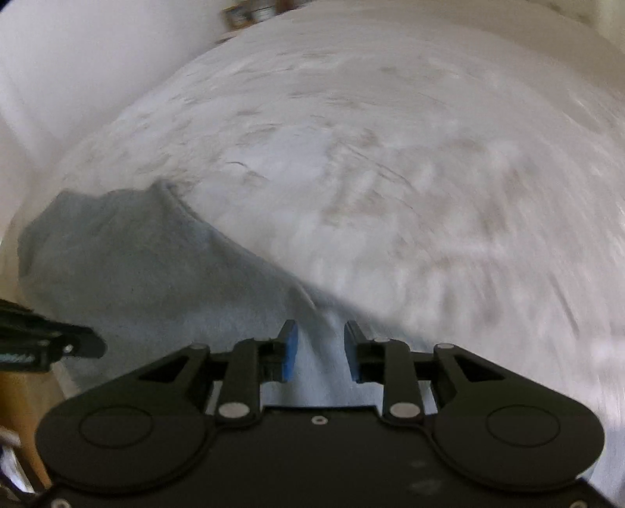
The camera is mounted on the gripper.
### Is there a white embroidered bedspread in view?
Yes.

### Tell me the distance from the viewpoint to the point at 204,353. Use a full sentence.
From where the picture was taken, the point at 204,353 is about 0.085 m away.

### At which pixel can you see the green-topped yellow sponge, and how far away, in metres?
I can't spot any green-topped yellow sponge.

